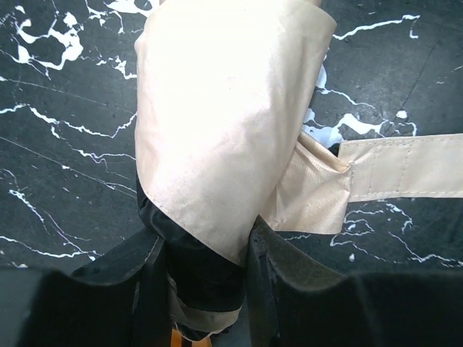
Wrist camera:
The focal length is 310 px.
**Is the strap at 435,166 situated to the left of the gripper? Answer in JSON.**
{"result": false}

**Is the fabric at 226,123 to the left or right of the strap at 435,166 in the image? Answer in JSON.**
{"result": "left"}

